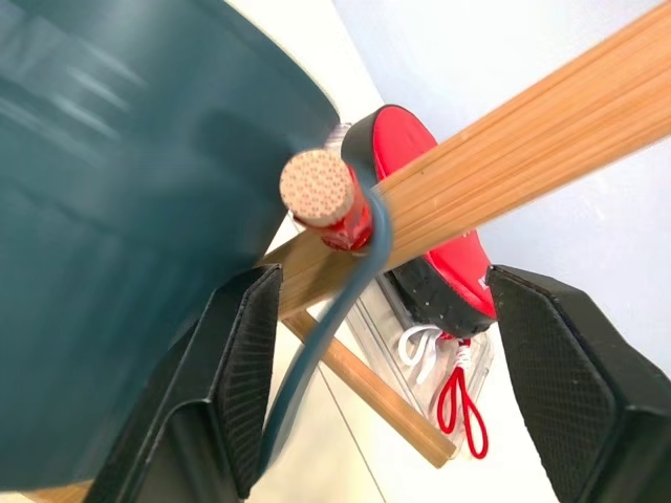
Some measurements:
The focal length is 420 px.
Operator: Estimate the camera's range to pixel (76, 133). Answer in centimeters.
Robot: 6.9 cm
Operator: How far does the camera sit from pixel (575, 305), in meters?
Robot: 0.071 m
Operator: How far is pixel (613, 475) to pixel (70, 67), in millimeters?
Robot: 106 mm
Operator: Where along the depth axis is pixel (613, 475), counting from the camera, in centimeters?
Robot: 6.0 cm
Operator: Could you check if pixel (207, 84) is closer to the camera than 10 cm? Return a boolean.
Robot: True
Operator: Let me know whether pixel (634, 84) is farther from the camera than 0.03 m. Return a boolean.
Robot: True
